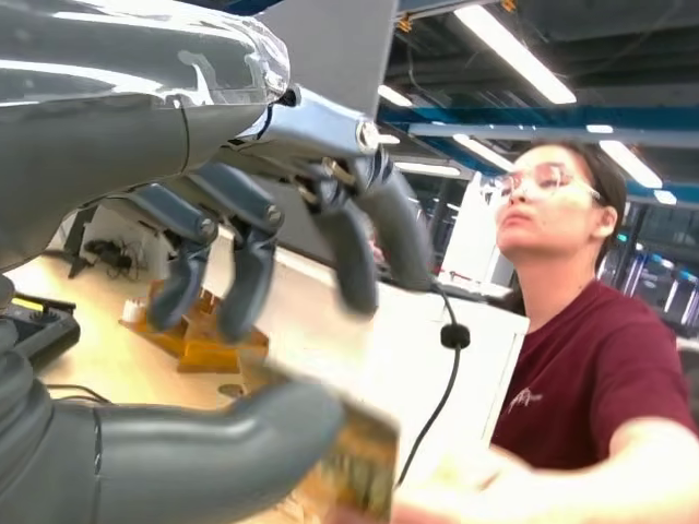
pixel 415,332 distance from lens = 394 millimeters
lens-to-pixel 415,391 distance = 411 millimeters
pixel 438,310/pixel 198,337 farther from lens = Pixel 198,337
